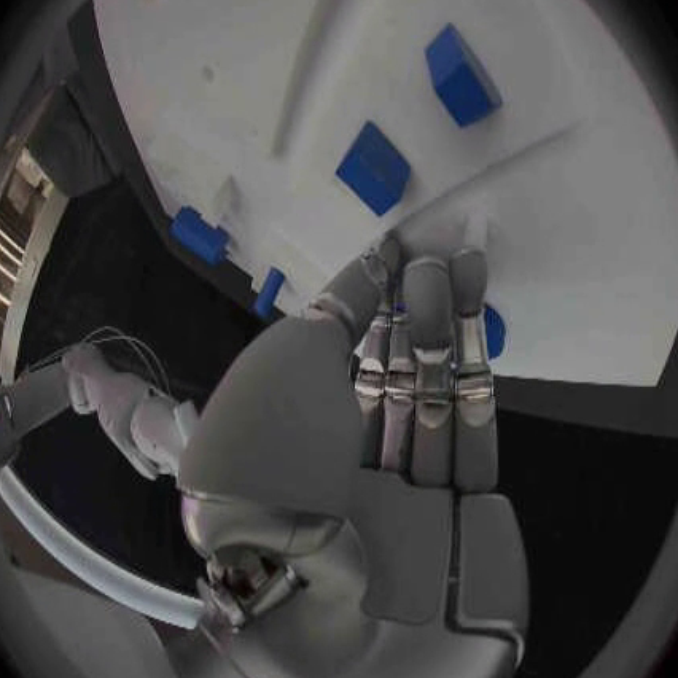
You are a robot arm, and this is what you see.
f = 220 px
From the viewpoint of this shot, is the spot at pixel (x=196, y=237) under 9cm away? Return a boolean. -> false
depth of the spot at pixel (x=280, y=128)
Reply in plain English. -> The scene depth at the spot at pixel (x=280, y=128) is 7.8cm.
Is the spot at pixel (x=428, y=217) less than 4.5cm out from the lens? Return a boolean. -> false
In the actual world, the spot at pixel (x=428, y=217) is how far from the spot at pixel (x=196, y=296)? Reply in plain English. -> Measured in 3D, the distance from the spot at pixel (x=428, y=217) to the spot at pixel (x=196, y=296) is 130.8cm.
